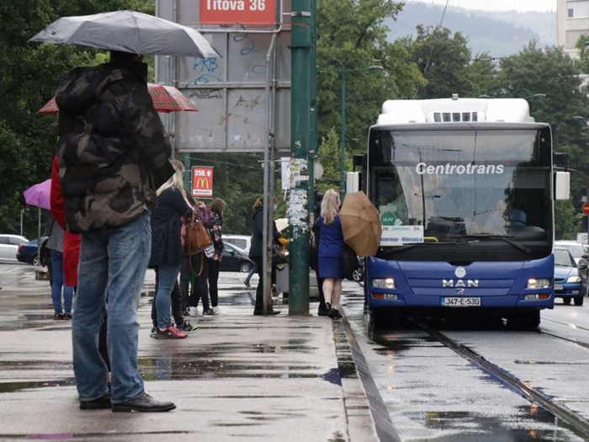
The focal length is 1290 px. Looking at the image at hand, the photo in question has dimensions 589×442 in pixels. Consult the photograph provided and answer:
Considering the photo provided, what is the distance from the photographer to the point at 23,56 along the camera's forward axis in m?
32.3

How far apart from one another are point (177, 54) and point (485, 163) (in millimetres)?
9008

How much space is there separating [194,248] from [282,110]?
3.18 metres

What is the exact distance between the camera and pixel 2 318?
1680cm

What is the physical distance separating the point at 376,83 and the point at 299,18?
5248 cm

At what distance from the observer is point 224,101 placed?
17219mm

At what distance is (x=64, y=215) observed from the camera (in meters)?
7.00

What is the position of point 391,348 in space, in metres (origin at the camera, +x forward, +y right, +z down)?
(13.70, 1.03, 1.35)

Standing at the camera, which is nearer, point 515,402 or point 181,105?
point 515,402

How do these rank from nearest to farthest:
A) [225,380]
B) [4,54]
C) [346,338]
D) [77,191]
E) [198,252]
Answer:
[77,191], [225,380], [346,338], [198,252], [4,54]

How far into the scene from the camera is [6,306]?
21.1 m

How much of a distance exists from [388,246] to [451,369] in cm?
511

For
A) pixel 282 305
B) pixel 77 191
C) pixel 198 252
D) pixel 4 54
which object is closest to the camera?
pixel 77 191

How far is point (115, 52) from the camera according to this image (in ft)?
23.8

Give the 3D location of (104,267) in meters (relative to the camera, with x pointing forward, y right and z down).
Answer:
(6.99, -1.03, 0.25)

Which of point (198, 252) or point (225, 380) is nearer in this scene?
point (225, 380)

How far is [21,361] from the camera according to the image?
9.89 meters

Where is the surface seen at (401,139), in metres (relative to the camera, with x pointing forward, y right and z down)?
(16.72, 1.39, -1.06)

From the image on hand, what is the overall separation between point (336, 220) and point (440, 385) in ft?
24.4

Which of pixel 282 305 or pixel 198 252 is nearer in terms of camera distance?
pixel 198 252

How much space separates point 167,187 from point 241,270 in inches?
1600

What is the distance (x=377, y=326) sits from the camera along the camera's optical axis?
17.0 meters

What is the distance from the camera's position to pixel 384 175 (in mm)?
16641
